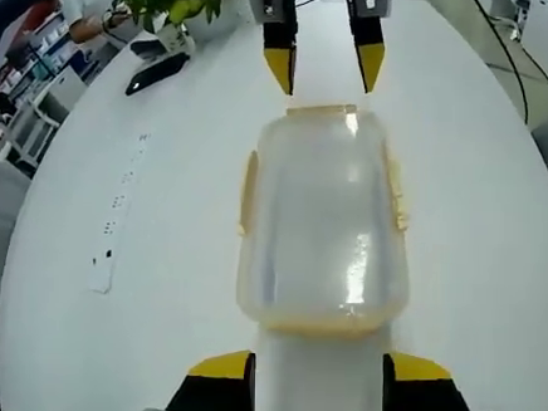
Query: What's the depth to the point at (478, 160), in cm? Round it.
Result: The camera is 23 cm from the point at (478, 160).
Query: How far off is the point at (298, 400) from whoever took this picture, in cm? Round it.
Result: About 18 cm from the camera.
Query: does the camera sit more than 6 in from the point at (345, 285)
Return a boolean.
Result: True
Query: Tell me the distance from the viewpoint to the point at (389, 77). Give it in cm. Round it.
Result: The point at (389, 77) sits about 33 cm away.
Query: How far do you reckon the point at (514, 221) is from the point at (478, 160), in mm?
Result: That's roughly 84 mm.
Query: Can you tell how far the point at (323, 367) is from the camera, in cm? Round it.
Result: Roughly 19 cm.
